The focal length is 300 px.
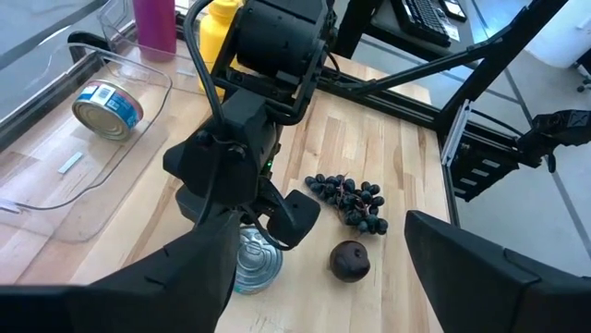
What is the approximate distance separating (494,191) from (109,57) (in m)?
2.265

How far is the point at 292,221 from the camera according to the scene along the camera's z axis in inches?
12.26

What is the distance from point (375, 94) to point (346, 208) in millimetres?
350

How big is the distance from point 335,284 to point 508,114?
3.037 metres

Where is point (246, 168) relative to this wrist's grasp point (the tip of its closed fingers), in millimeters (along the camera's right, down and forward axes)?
(-47, -19, 105)

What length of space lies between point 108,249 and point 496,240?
78.70 inches

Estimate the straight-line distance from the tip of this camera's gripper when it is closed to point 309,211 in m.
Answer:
0.224

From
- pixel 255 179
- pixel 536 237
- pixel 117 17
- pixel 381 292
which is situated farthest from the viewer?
pixel 536 237

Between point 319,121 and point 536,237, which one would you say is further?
point 536,237

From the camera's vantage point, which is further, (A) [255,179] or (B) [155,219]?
(B) [155,219]

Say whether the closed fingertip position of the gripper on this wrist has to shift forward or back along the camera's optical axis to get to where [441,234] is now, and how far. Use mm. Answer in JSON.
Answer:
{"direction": "back", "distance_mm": 24}

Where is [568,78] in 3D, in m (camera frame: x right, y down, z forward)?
(3.336, -1.122, 3.654)

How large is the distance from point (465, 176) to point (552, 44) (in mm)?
4075

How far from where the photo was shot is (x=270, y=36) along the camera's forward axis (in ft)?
0.782

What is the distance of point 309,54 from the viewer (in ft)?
0.794

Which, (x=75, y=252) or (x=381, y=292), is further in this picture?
(x=381, y=292)

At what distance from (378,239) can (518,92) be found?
3.453 m

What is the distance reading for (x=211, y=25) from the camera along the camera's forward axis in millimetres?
493

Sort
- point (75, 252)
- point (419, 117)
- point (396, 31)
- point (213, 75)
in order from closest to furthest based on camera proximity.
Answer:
point (213, 75)
point (75, 252)
point (419, 117)
point (396, 31)

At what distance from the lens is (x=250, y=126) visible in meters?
0.213

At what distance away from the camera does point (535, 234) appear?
73.62 inches

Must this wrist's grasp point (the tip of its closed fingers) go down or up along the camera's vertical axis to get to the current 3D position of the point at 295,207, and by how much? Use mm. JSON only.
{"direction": "down", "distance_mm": 23}

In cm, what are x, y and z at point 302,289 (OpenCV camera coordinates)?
(0.6, 16.8, 41.6)

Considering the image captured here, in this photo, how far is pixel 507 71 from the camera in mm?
3286

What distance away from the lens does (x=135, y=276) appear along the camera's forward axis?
60 millimetres

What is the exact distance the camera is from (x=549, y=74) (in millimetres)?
3580

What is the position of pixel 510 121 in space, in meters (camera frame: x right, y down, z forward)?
(1.900, -0.425, 2.652)
